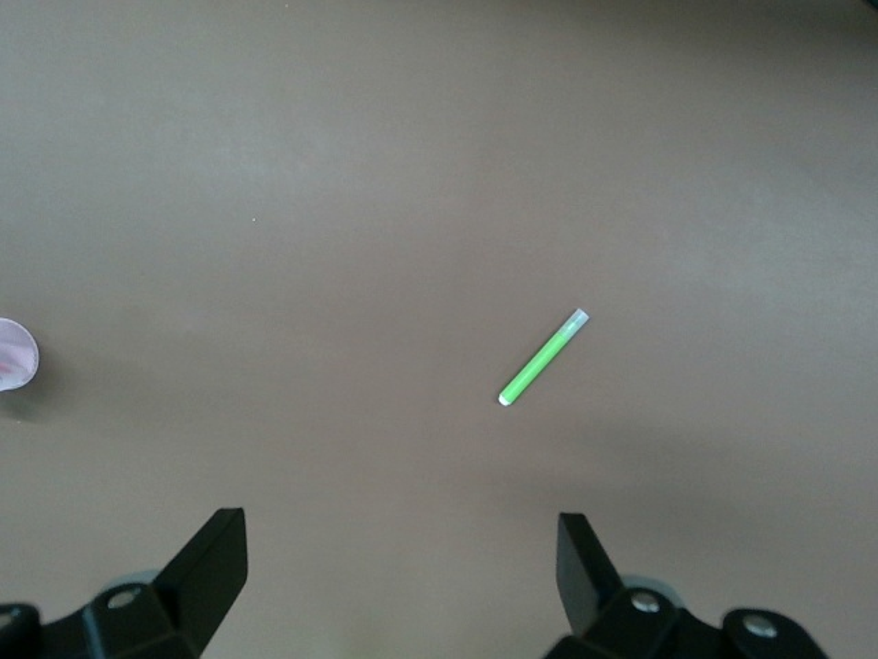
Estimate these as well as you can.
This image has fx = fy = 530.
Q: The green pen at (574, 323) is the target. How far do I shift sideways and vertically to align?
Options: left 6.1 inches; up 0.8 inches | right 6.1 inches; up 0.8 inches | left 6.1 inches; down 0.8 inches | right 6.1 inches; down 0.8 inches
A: right 6.1 inches; up 0.8 inches
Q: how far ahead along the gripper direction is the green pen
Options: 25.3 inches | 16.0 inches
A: 16.0 inches
